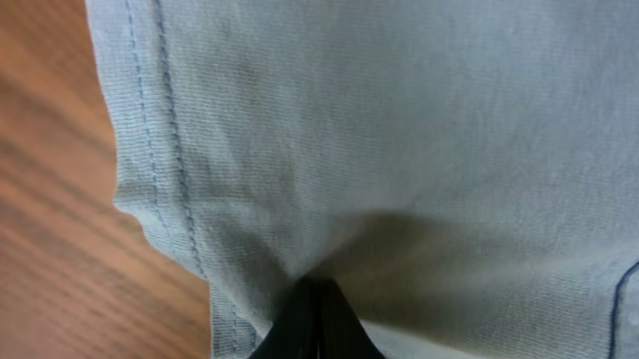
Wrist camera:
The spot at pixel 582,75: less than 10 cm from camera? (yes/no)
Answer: yes
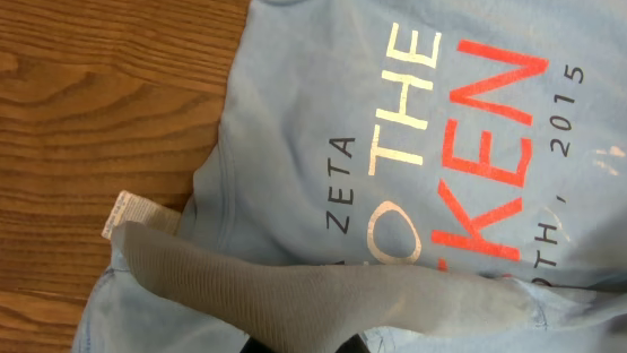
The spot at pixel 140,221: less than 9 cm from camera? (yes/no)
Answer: no
